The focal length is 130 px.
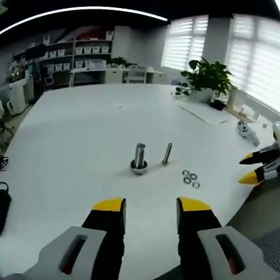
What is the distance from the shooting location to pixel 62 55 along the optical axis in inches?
129.76

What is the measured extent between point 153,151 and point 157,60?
4.463 m

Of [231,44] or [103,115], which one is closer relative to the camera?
[103,115]

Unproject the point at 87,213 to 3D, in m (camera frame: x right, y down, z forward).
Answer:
(-0.094, 0.126, 0.191)

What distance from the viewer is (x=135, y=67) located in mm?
2745

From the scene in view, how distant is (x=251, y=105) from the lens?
1625 mm

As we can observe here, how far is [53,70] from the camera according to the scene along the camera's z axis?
3316mm

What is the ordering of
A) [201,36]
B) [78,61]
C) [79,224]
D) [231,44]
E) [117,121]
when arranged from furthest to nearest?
1. [78,61]
2. [201,36]
3. [231,44]
4. [117,121]
5. [79,224]

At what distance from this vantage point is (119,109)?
1.876ft

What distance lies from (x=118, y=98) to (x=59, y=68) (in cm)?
451.2

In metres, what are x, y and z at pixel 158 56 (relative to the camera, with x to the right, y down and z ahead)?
(0.579, -2.833, 3.765)

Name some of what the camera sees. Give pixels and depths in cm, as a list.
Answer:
- slim upright threaded stud [166,154]: 29.4 cm
- round white table [80,127]: 41.7 cm

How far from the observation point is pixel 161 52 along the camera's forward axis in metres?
3.611

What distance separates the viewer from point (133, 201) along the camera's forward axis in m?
0.223

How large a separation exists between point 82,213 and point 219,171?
0.344 metres

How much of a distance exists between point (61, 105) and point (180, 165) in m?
0.630

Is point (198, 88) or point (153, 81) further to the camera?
point (153, 81)

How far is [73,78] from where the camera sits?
278.2cm
